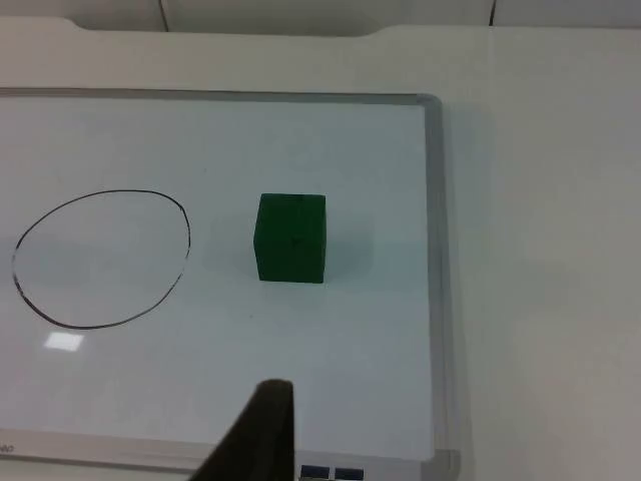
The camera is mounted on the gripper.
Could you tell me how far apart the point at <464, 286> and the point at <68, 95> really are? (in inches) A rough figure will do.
about 18 in
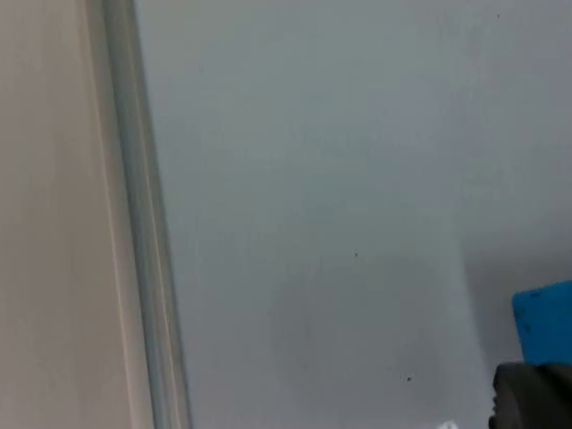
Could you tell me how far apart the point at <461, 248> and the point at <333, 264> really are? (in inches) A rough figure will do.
about 2 in
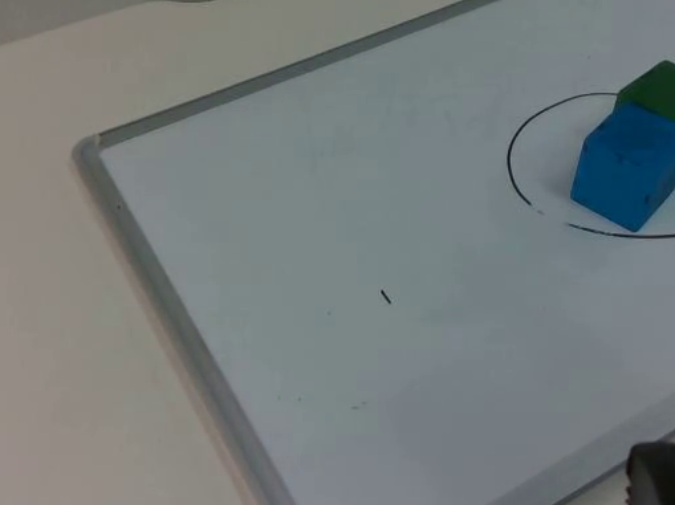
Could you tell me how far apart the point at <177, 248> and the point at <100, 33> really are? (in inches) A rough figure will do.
about 10 in
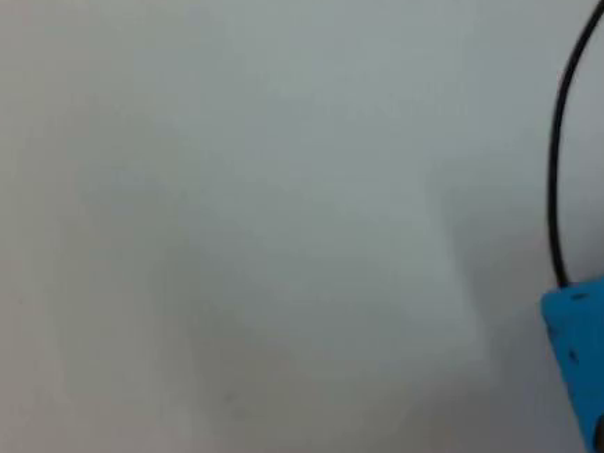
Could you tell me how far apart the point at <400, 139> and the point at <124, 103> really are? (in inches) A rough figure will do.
about 2 in
